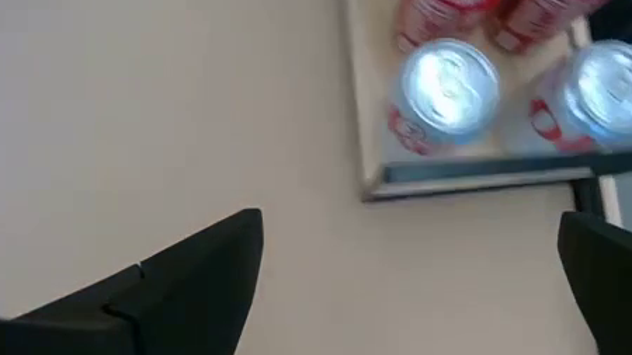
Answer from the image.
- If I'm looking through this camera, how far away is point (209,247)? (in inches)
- 3.3 inches.
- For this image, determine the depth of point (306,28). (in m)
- Depth: 0.432 meters.
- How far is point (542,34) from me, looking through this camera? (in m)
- It's about 0.327 meters away.
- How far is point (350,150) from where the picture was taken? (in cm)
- I'd say 41.7 centimeters.
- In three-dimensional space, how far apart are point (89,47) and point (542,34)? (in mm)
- Around 396 millimeters, point to point.
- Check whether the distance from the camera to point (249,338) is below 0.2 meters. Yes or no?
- No
